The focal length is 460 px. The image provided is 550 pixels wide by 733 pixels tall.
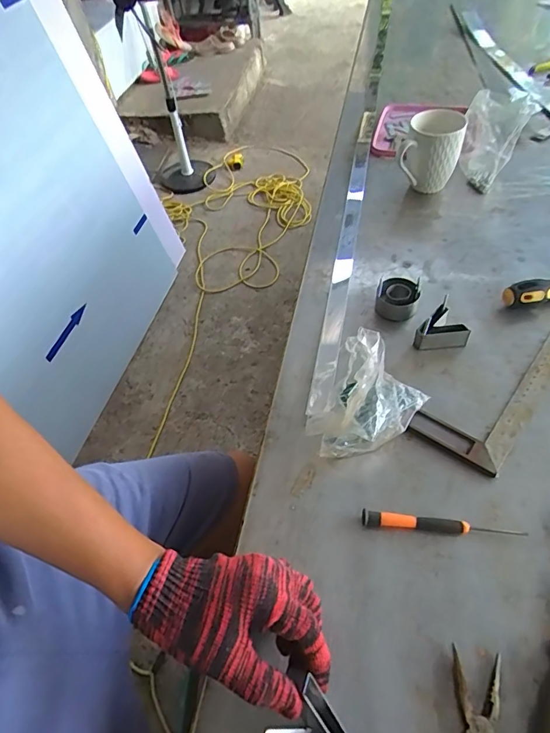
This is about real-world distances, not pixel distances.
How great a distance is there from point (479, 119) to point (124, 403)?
1207mm

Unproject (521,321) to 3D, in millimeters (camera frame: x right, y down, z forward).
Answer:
(313, -57, 587)

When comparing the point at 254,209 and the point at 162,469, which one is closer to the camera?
the point at 162,469

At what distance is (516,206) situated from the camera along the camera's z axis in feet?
2.405

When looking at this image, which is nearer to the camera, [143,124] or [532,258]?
[532,258]

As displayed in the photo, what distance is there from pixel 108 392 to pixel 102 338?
0.588 ft

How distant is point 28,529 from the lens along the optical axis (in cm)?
33.2

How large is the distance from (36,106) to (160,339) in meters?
0.774

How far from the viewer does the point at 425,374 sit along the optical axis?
1.799 ft

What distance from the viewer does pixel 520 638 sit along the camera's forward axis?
1.230 feet

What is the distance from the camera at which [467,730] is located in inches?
13.27

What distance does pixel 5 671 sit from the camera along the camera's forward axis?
34.0cm

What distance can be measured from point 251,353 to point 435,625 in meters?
1.250

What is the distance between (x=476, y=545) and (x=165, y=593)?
0.278 meters

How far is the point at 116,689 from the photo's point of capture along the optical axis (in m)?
0.411

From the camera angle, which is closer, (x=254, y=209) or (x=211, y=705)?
(x=211, y=705)

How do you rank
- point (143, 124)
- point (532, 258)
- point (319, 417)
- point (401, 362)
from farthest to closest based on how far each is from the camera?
point (143, 124)
point (532, 258)
point (401, 362)
point (319, 417)

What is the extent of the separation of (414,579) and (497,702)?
0.099 metres

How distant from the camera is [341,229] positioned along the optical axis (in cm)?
73.9

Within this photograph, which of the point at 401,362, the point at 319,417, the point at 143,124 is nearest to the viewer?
the point at 319,417

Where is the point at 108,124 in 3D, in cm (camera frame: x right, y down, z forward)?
(-52.5, -76.3, 145.6)

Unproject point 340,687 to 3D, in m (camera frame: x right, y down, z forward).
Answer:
(0.053, 0.259, 0.372)

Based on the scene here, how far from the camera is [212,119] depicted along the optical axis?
237.4cm
